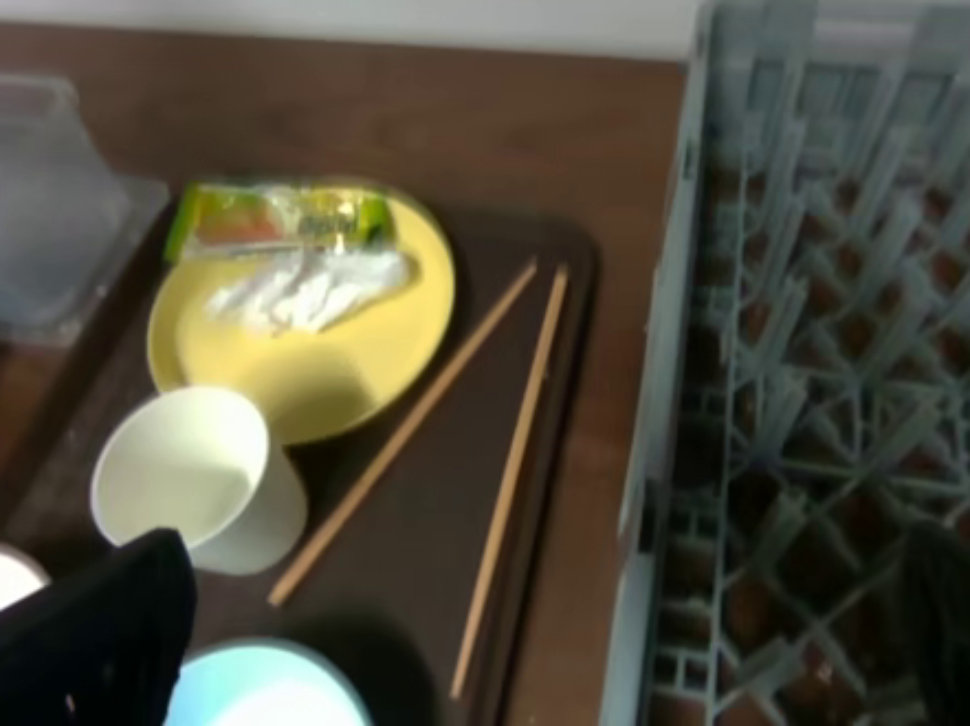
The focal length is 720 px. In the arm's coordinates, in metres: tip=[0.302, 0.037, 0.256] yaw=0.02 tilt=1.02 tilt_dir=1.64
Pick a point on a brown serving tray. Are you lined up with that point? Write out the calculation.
Brown serving tray: pixel (377, 608)
Where the gripper would land, going straight down: below the image
Error right in the image ≈ -0.098 m
Error up in the image ≈ 0.054 m
Image right, in the arm's axes = (cos(yaw), sin(yaw)) = (cos(0.02), sin(0.02)) = (1.000, 0.020)
Image up, in the arm's axes = (-sin(yaw), cos(yaw)) = (-0.020, 1.000)
Move = error right × image right + error up × image up = -0.098 × (1.000, 0.020) + 0.054 × (-0.020, 1.000) = (-0.099, 0.052) m
Target = tip + move = (0.302, 0.037) + (-0.099, 0.052) = (0.203, 0.089) m
Distance to move = √((-0.099)² + 0.052²) = 0.112 m
Lined up (within 0.02 m)? 0.112 ≥ 0.02, so no
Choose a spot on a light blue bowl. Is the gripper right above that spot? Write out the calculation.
Light blue bowl: pixel (260, 683)
Where the gripper would land, going straight down: below the image
Error right in the image ≈ -0.136 m
Error up in the image ≈ 0.017 m
Image right, in the arm's axes = (cos(yaw), sin(yaw)) = (cos(0.02), sin(0.02)) = (1.000, 0.020)
Image up, in the arm's axes = (-sin(yaw), cos(yaw)) = (-0.020, 1.000)
Move = error right × image right + error up × image up = -0.136 × (1.000, 0.020) + 0.017 × (-0.020, 1.000) = (-0.136, 0.014) m
Target = tip + move = (0.302, 0.037) + (-0.136, 0.014) = (0.166, 0.051) m
Distance to move = √((-0.136)² + 0.014²) = 0.137 m
Lined up (within 0.02 m)? 0.137 ≥ 0.02, so no
